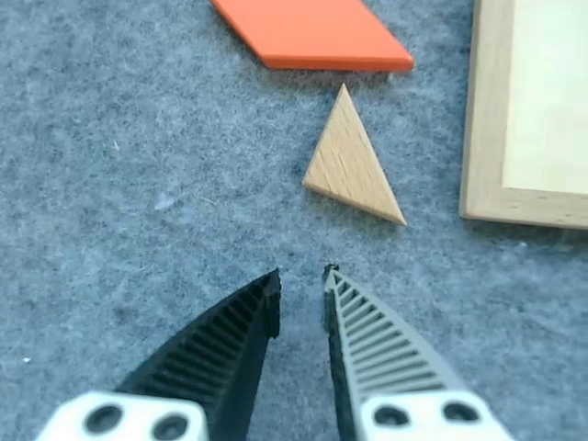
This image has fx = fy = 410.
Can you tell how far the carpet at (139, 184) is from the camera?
around 14.8 centimeters
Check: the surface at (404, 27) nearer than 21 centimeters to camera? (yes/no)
yes
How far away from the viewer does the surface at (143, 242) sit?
around 14.5 centimeters
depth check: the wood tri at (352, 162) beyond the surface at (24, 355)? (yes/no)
no
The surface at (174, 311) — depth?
around 14.1 centimeters
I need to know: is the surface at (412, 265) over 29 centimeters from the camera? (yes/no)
no
